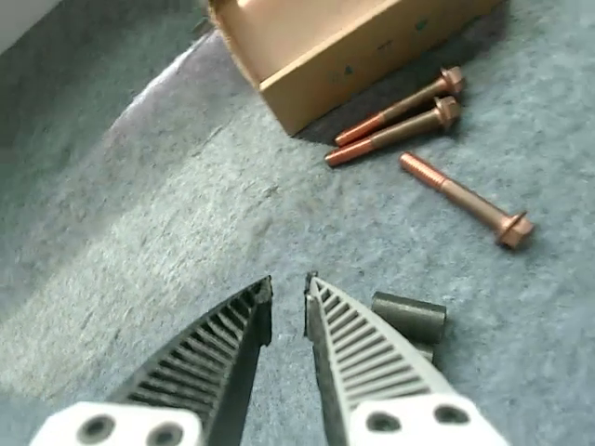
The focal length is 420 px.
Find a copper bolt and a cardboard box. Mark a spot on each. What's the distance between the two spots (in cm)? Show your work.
Copper bolt: at (444, 113), depth ≈ 21.8 cm
Cardboard box: at (314, 73), depth ≈ 22.1 cm
Gap across the image ≈ 7.1 cm
Depth gap = 22.1 − 21.8 = 0.3 cm
Total distance = √(gap across the image² + depth gap²) = √(7.1² + 0.3²) = 7.1 cm
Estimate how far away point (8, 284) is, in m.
0.303
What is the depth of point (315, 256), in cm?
23.4
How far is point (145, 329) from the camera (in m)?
0.256
